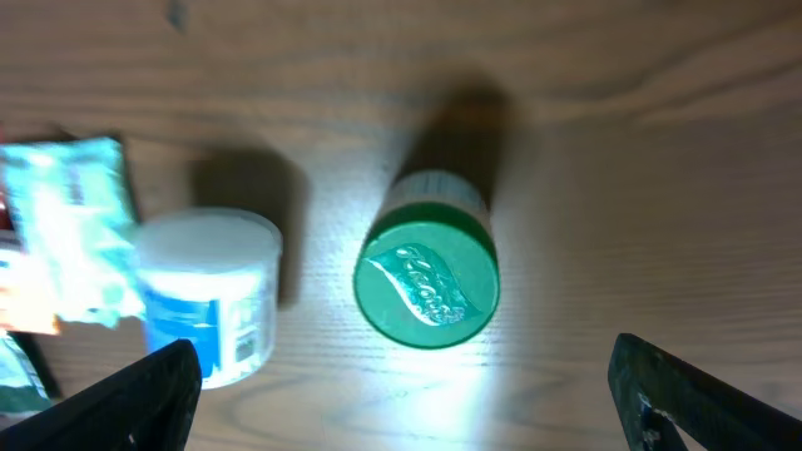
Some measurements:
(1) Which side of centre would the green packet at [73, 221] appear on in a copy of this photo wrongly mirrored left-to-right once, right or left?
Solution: Right
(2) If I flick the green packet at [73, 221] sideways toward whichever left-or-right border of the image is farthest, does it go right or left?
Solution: Right
